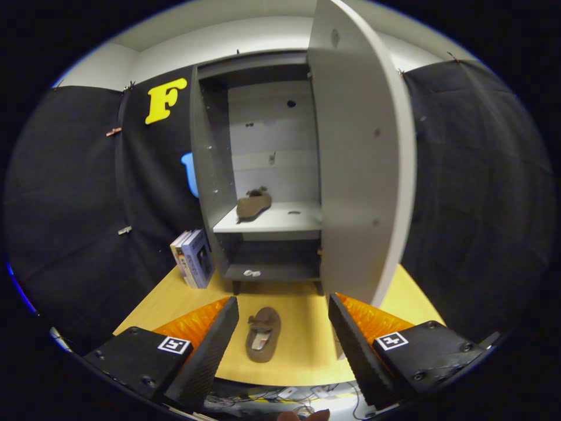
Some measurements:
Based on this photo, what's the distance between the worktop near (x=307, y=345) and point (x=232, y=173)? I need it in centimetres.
~78.3 cm
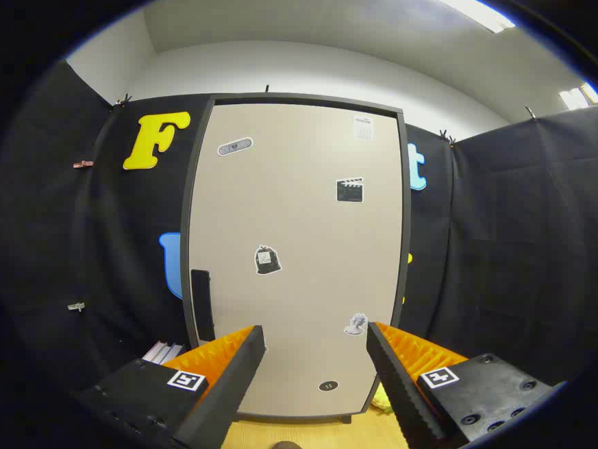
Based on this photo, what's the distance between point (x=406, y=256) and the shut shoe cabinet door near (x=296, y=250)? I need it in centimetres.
~19.1 cm
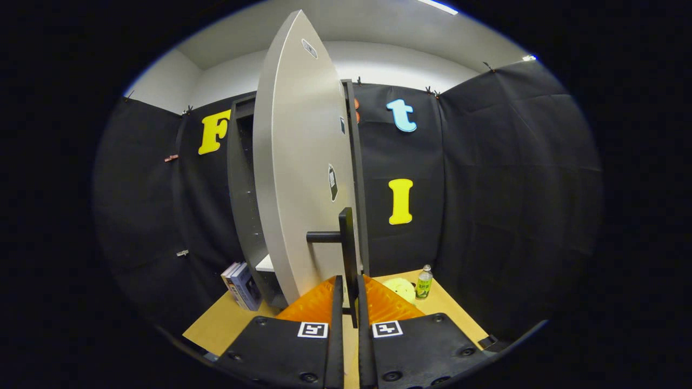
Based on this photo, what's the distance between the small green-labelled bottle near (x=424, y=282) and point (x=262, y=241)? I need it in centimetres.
~70.6 cm
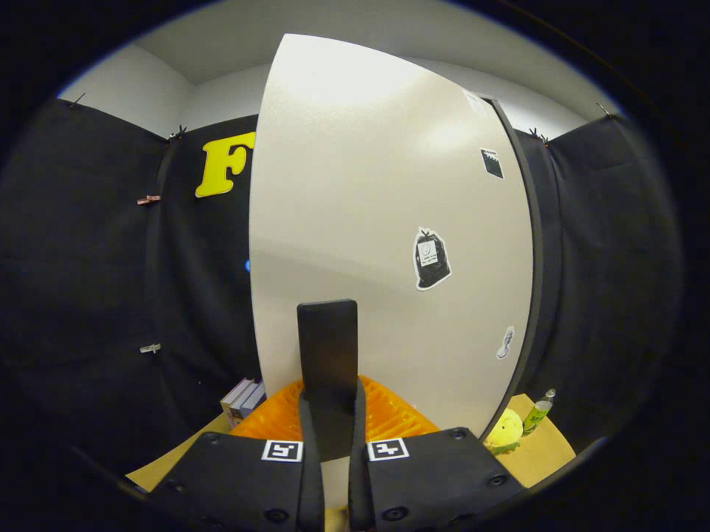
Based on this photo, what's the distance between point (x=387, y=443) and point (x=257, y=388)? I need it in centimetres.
~58.7 cm
